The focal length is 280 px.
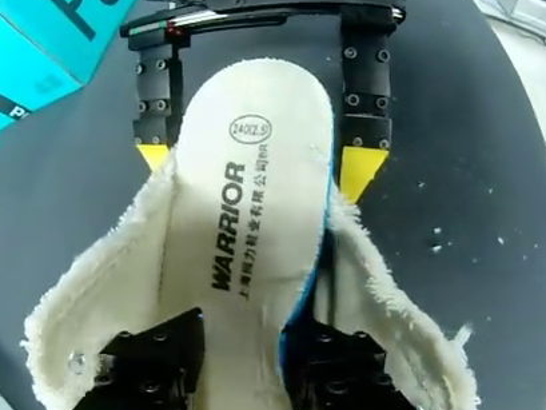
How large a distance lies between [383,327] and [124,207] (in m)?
0.17

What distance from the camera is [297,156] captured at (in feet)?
0.35

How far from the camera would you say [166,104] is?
12.0cm

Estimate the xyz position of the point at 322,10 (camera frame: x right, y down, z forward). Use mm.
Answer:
(22, -78, 93)

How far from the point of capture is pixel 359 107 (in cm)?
10.6

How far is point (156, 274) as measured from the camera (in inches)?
4.14

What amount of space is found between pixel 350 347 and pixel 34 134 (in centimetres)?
36.4

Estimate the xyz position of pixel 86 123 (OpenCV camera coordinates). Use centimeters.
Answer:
(-16.9, -7.7, 21.1)

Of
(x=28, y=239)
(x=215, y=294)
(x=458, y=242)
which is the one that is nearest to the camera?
(x=215, y=294)

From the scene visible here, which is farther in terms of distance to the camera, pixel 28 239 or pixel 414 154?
pixel 28 239

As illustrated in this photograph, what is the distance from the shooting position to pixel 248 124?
0.11 metres

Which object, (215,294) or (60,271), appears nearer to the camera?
(215,294)

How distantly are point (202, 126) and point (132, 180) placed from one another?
0.308 ft

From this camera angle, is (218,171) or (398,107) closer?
(218,171)

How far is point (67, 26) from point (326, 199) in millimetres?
306

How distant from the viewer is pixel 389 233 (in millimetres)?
136

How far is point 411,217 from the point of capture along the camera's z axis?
0.14 meters

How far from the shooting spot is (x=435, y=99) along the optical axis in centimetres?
15.2

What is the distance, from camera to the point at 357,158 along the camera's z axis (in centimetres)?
11.2

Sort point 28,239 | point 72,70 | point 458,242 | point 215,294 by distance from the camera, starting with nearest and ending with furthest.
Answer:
point 215,294, point 458,242, point 28,239, point 72,70

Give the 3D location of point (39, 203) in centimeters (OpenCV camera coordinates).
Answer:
(-21.8, -0.3, 19.9)

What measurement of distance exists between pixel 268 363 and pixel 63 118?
0.29 metres

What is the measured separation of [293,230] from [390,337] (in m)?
0.05
